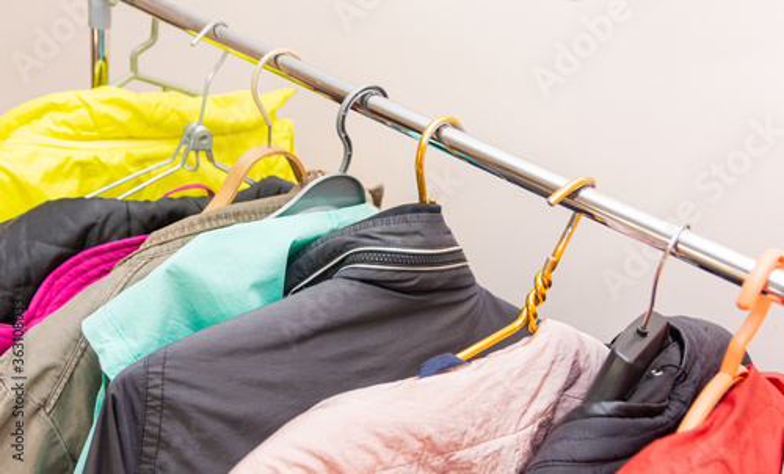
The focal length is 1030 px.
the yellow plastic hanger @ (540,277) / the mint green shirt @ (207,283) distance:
30 cm
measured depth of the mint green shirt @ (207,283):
91 cm
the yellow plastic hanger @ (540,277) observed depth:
93 cm
